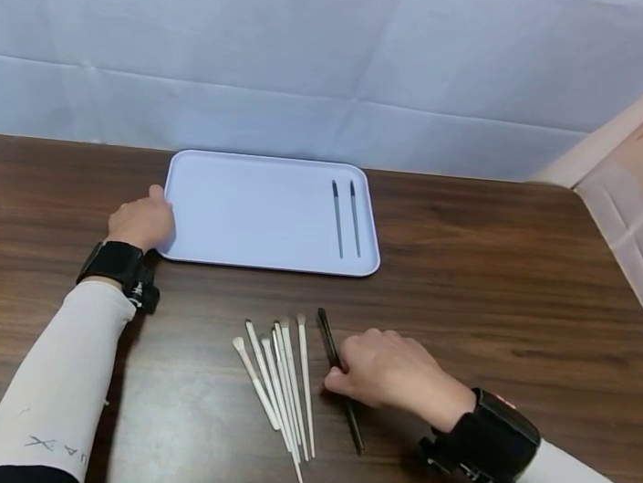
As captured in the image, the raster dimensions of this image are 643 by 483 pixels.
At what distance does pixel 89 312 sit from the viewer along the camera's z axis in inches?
14.72

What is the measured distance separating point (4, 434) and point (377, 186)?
585mm

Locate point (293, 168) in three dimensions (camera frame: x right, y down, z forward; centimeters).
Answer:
(-4.6, -13.2, 71.1)

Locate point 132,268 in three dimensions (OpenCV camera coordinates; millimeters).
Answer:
(-198, 33, 436)

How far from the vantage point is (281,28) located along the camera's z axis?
1.620 ft

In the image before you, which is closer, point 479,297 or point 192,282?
point 192,282

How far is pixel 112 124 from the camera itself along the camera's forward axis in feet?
2.018

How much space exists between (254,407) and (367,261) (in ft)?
0.844

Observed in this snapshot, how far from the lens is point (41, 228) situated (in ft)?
1.788

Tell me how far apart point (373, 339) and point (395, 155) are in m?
0.373

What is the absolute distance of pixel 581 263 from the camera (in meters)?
0.712

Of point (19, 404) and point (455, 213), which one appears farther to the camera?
point (455, 213)

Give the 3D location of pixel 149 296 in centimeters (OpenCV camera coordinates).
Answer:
(-20.1, 7.4, 49.1)

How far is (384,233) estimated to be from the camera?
66.3 cm

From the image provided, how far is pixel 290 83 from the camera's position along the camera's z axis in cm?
57.0

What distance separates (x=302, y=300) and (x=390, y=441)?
192mm

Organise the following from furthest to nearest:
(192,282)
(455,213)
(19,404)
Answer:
1. (455,213)
2. (192,282)
3. (19,404)

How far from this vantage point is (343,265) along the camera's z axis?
1.998 ft

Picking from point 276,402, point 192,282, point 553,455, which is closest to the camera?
point 553,455

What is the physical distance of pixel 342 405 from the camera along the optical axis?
0.510 meters

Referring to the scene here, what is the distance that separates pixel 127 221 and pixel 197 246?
11.0cm

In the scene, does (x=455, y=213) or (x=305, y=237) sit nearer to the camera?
(x=305, y=237)

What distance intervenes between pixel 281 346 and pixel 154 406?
161 mm
